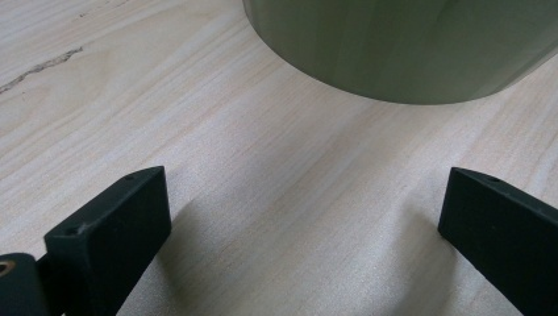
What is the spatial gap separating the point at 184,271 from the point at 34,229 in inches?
2.17

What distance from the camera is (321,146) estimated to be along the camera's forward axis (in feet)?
0.367

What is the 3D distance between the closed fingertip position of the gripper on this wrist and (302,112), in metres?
0.027

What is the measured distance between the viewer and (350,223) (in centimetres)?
9.9

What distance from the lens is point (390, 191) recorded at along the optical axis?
10.4 cm

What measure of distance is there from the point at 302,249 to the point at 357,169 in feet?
0.120

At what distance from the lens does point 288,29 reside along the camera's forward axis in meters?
0.112

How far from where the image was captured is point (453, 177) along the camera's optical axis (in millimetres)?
83

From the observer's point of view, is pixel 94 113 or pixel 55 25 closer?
pixel 94 113

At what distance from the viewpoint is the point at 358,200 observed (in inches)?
4.02

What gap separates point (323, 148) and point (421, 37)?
0.162 ft

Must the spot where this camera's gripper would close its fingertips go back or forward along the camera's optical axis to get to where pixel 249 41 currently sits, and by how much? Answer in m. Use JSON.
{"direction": "forward", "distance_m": 0.024}

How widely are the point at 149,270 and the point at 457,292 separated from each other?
9.8 centimetres

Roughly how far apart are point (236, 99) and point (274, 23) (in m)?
0.035

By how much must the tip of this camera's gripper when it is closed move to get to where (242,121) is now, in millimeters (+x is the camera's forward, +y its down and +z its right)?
(4, -22, -24)

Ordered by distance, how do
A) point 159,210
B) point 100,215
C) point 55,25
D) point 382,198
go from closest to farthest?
point 100,215 < point 159,210 < point 382,198 < point 55,25

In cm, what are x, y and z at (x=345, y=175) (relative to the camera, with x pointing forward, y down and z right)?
(10.6, 0.7, 2.5)

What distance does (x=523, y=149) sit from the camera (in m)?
0.112

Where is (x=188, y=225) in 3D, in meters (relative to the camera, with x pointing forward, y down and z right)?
(0.098, 0.023, -0.031)

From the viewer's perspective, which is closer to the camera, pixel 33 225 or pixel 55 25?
pixel 33 225

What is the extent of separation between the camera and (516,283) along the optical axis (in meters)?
0.067

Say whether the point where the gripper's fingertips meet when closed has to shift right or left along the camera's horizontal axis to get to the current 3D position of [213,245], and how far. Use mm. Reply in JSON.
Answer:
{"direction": "left", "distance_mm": 31}

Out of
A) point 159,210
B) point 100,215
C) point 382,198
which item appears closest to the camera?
point 100,215

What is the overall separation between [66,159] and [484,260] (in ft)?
0.468

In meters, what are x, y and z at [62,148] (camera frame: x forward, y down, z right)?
(0.112, -0.004, -0.085)

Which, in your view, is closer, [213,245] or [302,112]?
[213,245]

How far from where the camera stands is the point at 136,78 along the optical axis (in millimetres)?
128
